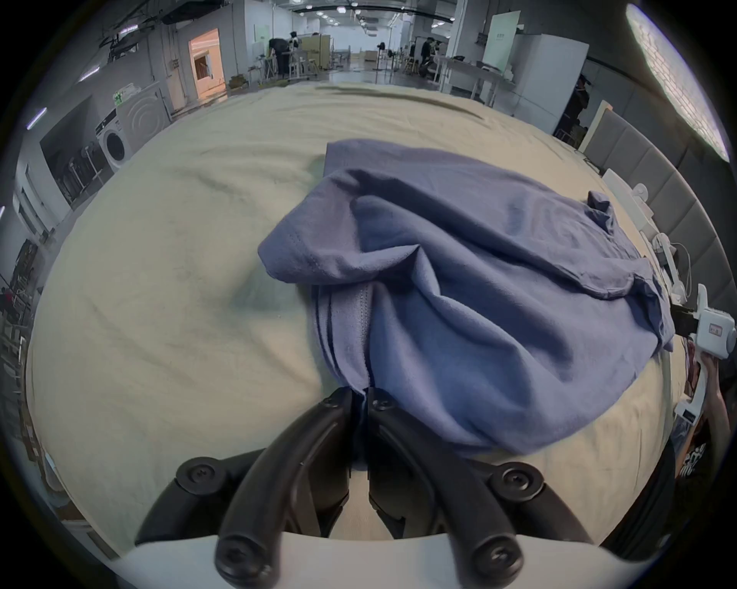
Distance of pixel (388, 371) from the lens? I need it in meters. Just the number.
0.11
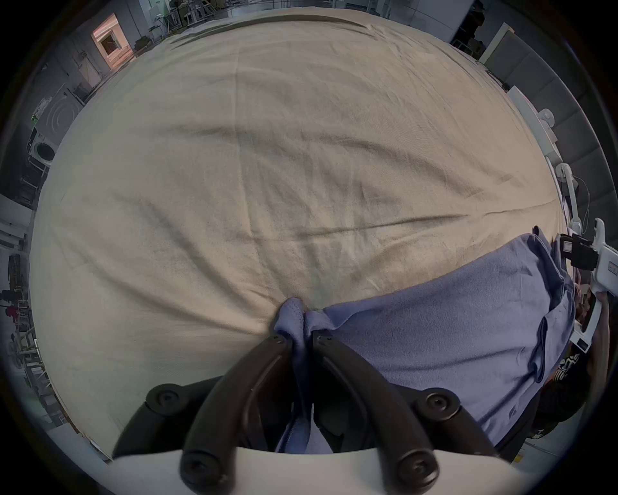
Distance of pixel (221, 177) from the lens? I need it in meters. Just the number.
0.10
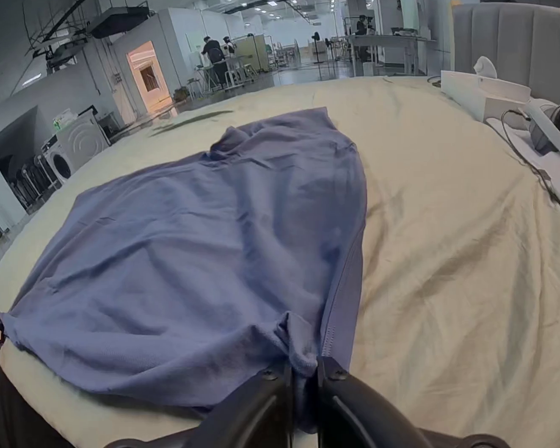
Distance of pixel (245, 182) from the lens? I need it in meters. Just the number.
0.27
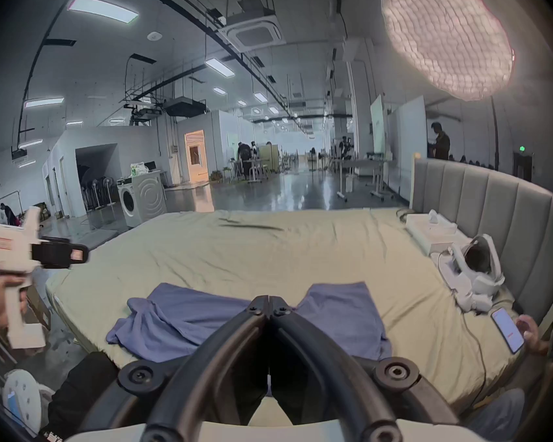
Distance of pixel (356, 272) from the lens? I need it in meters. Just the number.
0.54
